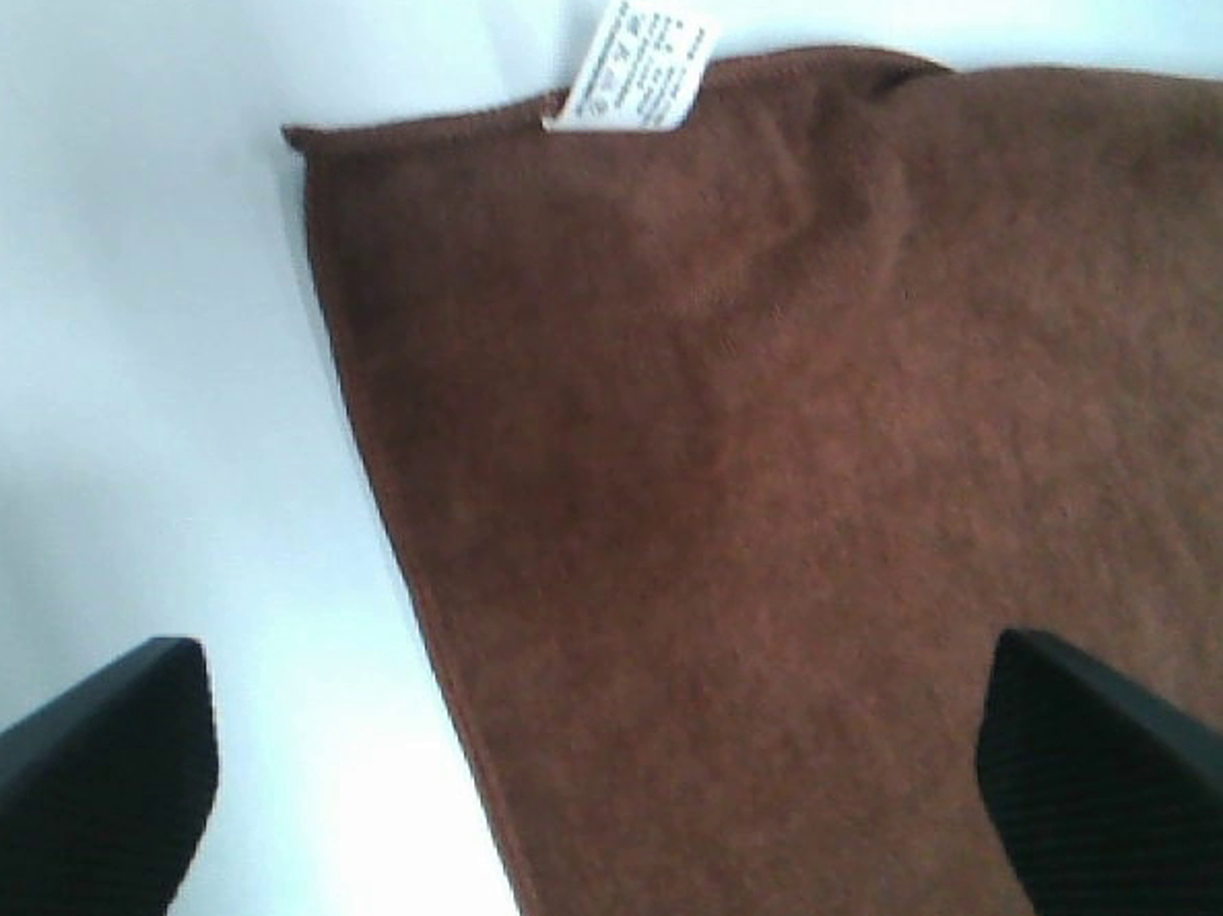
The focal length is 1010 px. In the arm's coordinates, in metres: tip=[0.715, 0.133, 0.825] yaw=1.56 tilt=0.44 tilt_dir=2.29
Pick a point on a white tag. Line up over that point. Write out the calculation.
White tag: at (638, 81)
Going straight down, the gripper lands at: (435, 558)
Gap right in the picture ≈ 0.040 m
Gap up in the picture ≈ 0.098 m
Picture right, in the arm's axes = (cos(yaw), sin(yaw)) = (cos(1.56), sin(1.56)) = (0.011, 1.000)
Picture up, in the arm's axes = (-sin(yaw), cos(yaw)) = (-1.000, 0.011)
Move = gap right · picture right + gap up · picture up = 0.040 · (0.011, 1.000) + 0.098 · (-1.000, 0.011) = (-0.098, 0.041) m
New position = tip + move = (0.715, 0.133) + (-0.098, 0.041) = (0.617, 0.174) m
Distance to move = √((-0.098)² + 0.041²) = 0.106 m
Lined up before the move (within 0.02 m)? 0.106 ≥ 0.02, so no
